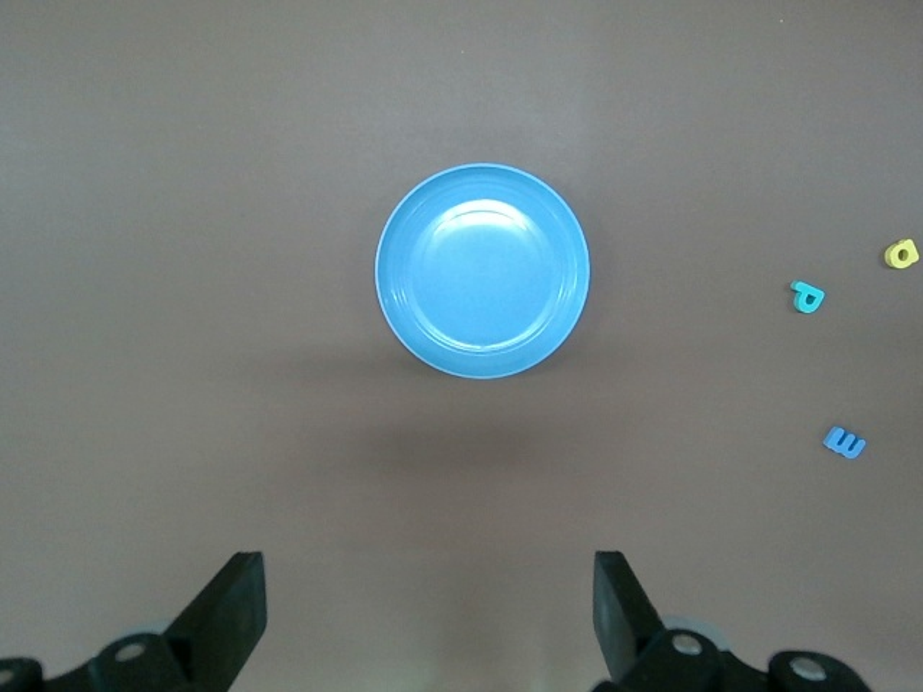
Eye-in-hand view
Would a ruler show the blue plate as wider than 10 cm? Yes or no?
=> Yes
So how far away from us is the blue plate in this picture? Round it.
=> 53 cm
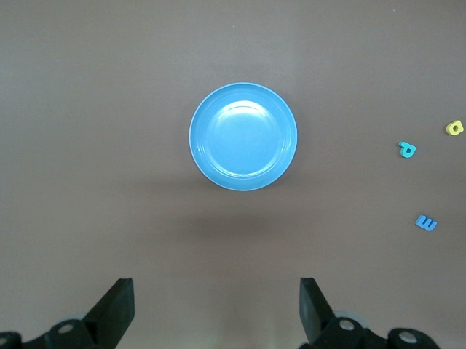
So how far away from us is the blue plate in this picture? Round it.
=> 53 cm
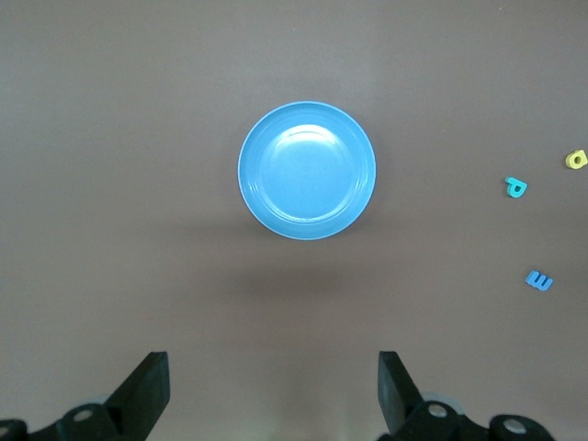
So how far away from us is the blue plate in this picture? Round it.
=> 52 cm
